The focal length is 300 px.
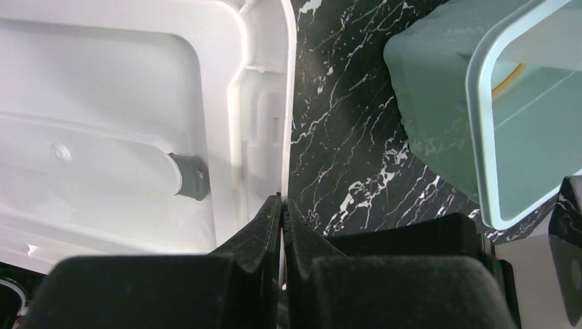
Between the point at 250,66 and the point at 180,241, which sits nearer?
the point at 250,66

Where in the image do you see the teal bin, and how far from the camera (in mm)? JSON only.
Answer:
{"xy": [439, 103], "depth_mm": 269}

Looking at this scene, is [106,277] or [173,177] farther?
[173,177]

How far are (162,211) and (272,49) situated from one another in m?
0.12

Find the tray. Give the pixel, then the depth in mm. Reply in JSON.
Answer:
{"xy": [137, 123], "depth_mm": 170}

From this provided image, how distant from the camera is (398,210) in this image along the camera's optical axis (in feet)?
1.50

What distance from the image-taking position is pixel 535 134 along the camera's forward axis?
35.7cm

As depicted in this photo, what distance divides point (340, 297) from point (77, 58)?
193 millimetres

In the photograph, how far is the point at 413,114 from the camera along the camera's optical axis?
33.5cm

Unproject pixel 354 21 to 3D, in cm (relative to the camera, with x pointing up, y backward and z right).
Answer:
(15.0, -30.2, 7.1)

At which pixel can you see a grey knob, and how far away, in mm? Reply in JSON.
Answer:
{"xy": [191, 175], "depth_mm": 173}

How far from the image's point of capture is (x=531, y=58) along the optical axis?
1.134ft

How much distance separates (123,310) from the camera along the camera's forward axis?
3.0cm

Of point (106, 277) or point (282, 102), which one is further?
point (282, 102)

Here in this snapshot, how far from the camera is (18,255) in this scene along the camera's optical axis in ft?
0.69

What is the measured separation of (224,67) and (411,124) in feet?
0.93

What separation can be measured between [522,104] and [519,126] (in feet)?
0.14

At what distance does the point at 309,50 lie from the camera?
0.30 metres

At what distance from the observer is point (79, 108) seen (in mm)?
176

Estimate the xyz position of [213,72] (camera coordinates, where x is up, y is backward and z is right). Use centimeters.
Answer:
(4.4, -13.9, -3.4)
